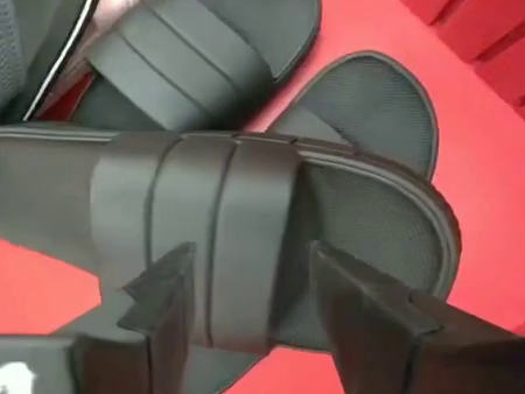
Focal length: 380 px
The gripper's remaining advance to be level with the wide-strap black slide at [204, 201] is 2.7 cm.
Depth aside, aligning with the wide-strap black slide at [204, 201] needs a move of 1.5 cm to the left and 0.6 cm up.
